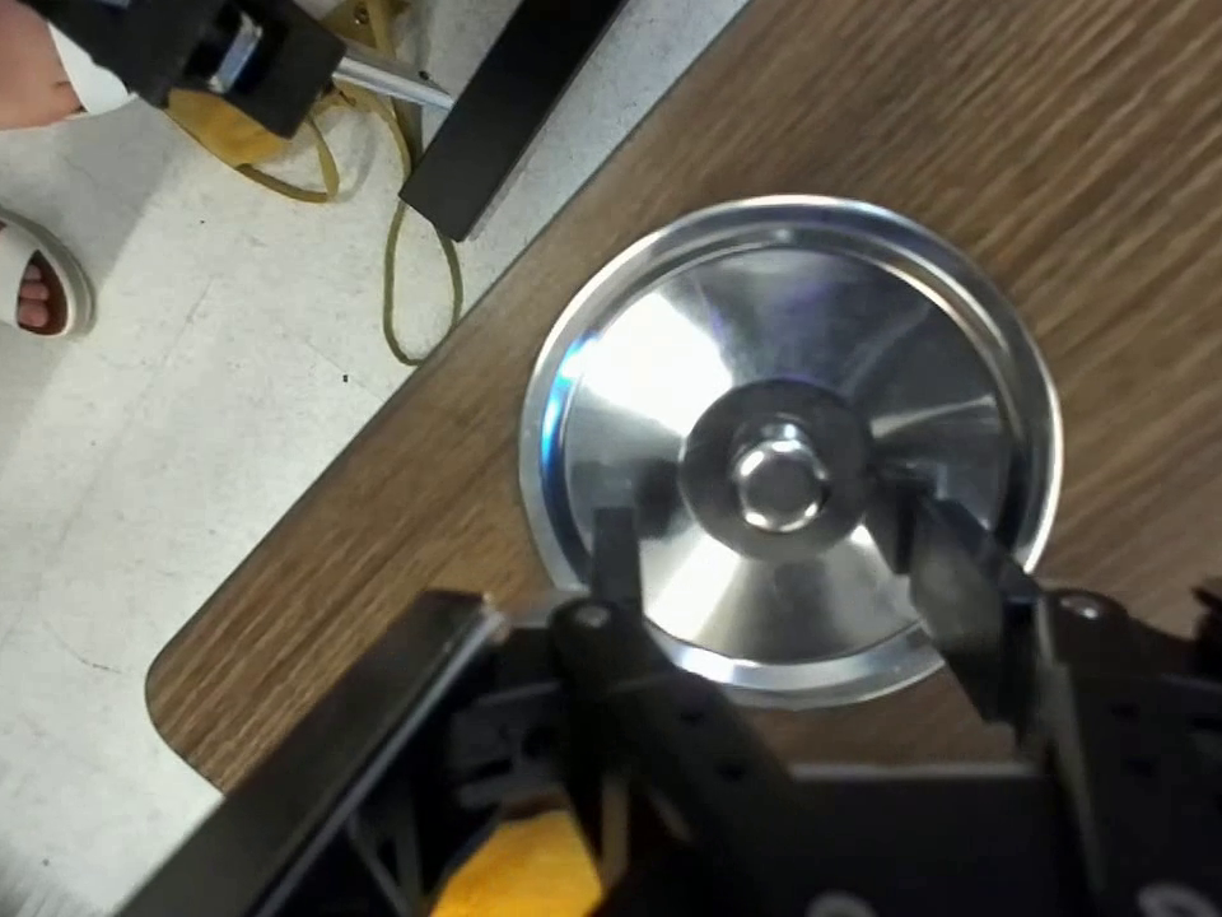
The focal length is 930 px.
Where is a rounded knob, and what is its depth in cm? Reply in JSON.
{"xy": [780, 475], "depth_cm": 17.1}
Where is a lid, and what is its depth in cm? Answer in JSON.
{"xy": [792, 352], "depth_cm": 17.1}
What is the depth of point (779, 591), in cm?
18.2
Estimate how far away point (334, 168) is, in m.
0.861
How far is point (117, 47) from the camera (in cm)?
15.1
